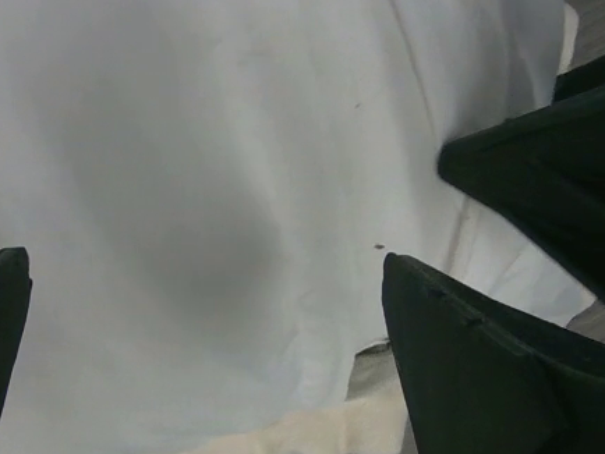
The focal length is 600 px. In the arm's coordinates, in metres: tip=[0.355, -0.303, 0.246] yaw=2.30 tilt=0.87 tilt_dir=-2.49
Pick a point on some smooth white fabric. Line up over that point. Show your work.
Smooth white fabric: pixel (130, 61)
Spot straight below the gripper: (195, 247)
Gap right in the image ≈ -0.020 m
Gap up in the image ≈ 0.056 m
Image right, in the arm's axes = (cos(yaw), sin(yaw)) = (cos(2.30), sin(2.30)) = (-0.666, 0.746)
Image up, in the arm's axes = (-sin(yaw), cos(yaw)) = (-0.746, -0.666)
Move = gap right × image right + gap up × image up = -0.020 × (-0.666, 0.746) + 0.056 × (-0.746, -0.666) = (-0.028, -0.052) m
Target = tip + move = (0.355, -0.303) + (-0.028, -0.052) = (0.327, -0.355) m
Length of the move = √((-0.028)² + (-0.052)²) = 0.059 m
Lined up before the move (within 0.02 m)? 0.059 ≥ 0.02, so no
